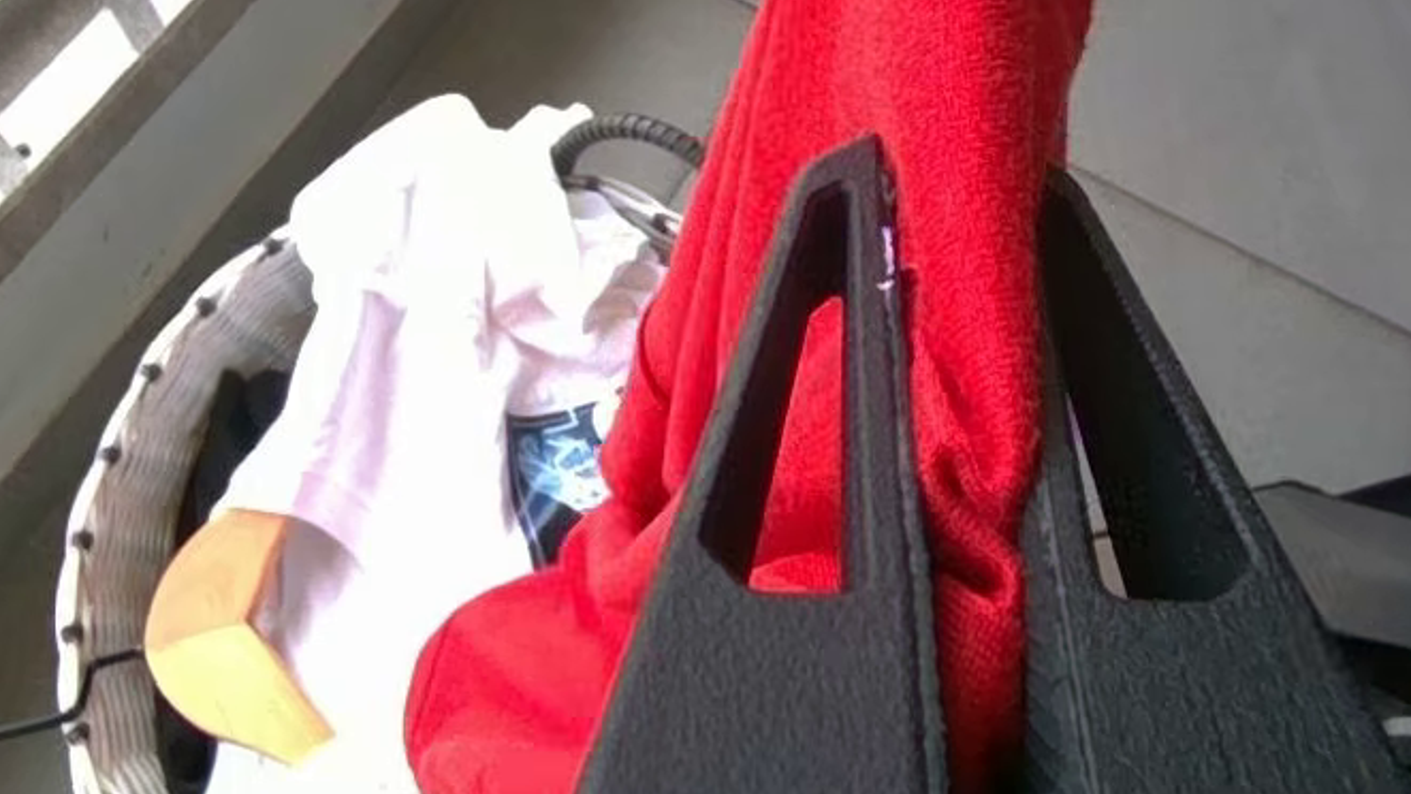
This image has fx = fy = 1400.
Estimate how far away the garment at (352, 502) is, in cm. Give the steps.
True size ≈ 14.1 cm
Endpoints: (233, 474), (530, 546)
Size in pixels = sqrt((530 - 233)^2 + (546 - 474)^2) = 306 px
Distance = focal length * true size / size in pixels = 1400 * 14.1 / 306 = 64.5 cm
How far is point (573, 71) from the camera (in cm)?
110.2
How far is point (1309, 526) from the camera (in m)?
0.760
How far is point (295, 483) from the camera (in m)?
0.634
